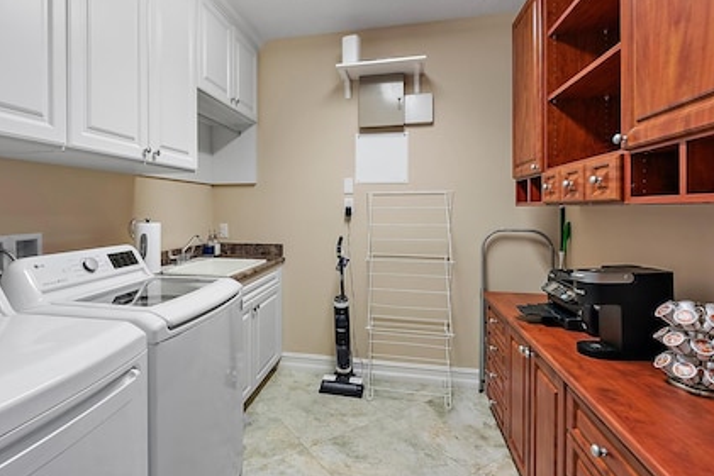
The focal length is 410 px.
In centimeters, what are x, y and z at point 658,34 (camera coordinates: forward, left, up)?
(120, -81, 56)

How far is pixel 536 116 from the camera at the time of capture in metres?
2.23

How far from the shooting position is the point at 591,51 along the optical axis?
2.11 metres

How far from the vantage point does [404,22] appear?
2967 mm

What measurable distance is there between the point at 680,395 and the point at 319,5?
8.71 ft

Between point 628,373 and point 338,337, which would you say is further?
point 338,337

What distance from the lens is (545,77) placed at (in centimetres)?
213

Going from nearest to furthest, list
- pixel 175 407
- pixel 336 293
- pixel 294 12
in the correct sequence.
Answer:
1. pixel 175 407
2. pixel 294 12
3. pixel 336 293

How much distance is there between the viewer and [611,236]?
223cm

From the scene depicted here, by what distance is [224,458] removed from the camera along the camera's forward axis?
62.8 inches

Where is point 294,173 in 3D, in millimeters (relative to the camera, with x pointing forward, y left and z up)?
(3172, 524, 520)

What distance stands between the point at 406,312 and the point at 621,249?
1.44 m

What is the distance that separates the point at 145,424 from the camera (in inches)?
43.4

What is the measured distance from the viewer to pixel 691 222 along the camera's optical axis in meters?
1.64

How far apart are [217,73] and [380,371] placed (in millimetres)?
2417

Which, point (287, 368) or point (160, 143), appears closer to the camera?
point (160, 143)

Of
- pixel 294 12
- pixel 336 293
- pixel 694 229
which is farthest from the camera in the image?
pixel 336 293

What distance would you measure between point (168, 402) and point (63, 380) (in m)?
0.46

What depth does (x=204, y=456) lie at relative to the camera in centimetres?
142

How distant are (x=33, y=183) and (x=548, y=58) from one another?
8.16 ft

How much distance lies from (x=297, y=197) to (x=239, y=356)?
1.67m

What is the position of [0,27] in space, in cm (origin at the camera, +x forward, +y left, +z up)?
(103, 104, 61)
